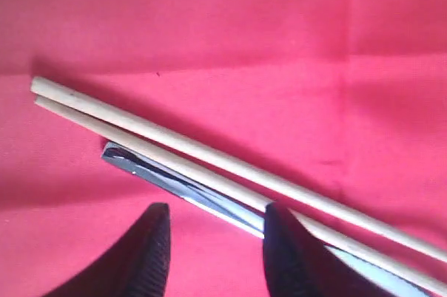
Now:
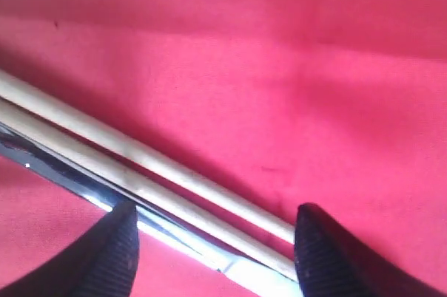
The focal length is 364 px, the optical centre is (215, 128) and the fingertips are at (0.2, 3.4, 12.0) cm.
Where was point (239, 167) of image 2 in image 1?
[302, 163]
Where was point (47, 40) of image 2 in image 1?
[152, 85]
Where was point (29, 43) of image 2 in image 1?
[141, 90]
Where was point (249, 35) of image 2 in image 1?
[296, 57]
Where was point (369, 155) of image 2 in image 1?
[412, 140]
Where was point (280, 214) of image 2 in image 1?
[342, 200]
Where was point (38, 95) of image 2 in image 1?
[145, 123]
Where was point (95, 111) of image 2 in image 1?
[186, 131]
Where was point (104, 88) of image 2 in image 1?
[192, 113]
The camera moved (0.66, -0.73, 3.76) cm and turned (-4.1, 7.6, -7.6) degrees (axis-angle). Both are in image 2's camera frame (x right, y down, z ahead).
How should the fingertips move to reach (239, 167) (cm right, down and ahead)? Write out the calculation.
In image 1: (302, 163)
Lens distortion: small
Without the rotation = (302, 163) rotated by (4.1, -7.6, 7.6) degrees = (249, 144)
Disparity in y = 144 − 167 = -23 px
Pixels from centre = 144 − 128 = 16 px
Depth = (focal length × move down − pixels from centre × move ahead) ÷ disparity = (364 × (-0.73) − 16 × 3.76) ÷ (-23) = (-265.72 − 60.16) ÷ (-23) = -325.88 ÷ (-23) = 14.2 cm
Right of the camera = (x − centre x) × depth ÷ focal length = (239 − 215) × 14.2 ÷ 364 = 0.9 cm
Down from the camera = (y − centre y) × depth ÷ focal length = (167 − 128) × 14.2 ÷ 364 = 1.5 cm
Offset = (right, down, depth) − fingertips = (0.9, 1.5, 14.2) − (0.2, 3.4, 12.0) = (0.7, -1.9, 2.2) cm
Between the fingers? no
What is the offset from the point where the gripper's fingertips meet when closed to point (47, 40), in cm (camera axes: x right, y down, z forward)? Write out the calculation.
In image 1: (152, 85)
Lens distortion: small
Without the rotation = (152, 85) rotated by (4.1, -7.6, 7.6) degrees = (108, 45)
Disparity in x = 108 − 47 = 61 px
Pixels from centre = 108 − 215 = -107 px
Depth = (focal length × move right − pixels from centre × move ahead) ÷ disparity = (364 × 0.66 − (-107) × 3.76) ÷ 61 = (240.24 − (-402.32)) ÷ 61 = 642.56 ÷ 61 = 10.5 cm
Right of the camera = (x − centre x) × depth ÷ focal length = (47 − 215) × 10.5 ÷ 364 = -4.8 cm
Down from the camera = (y − centre y) × depth ÷ focal length = (40 − 128) × 10.5 ÷ 364 = -2.5 cm
Offset = (right, down, depth) − fingertips = (-4.8, -2.5, 10.5) − (0.2, 3.4, 12.0) = (-5.0, -5.9, -1.5) cm
Between the fingers? no
